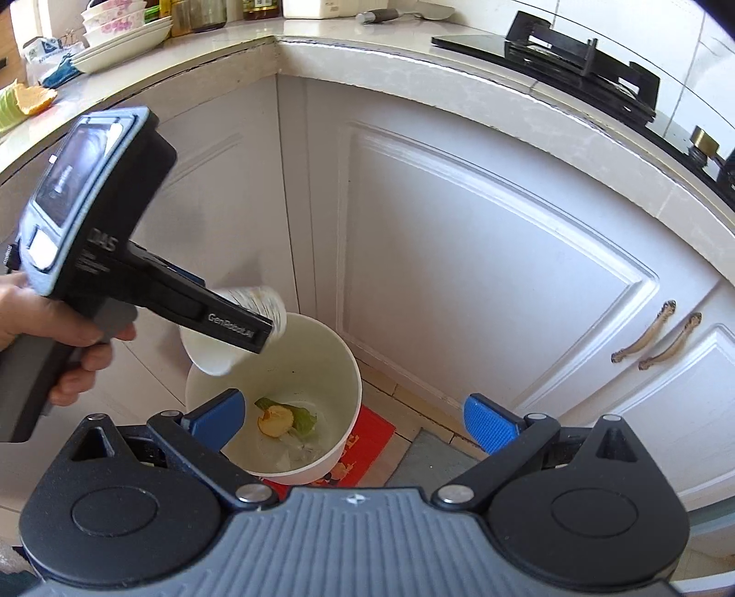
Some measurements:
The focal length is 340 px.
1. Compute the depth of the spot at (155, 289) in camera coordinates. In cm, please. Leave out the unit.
14.7
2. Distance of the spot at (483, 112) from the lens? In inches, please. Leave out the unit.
10.2
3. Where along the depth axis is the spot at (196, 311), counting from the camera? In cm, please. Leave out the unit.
16.3
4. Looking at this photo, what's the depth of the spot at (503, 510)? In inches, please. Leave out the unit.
1.9
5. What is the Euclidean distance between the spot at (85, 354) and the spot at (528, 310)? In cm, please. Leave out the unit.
49.5
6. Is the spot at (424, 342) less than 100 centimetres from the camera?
Yes.
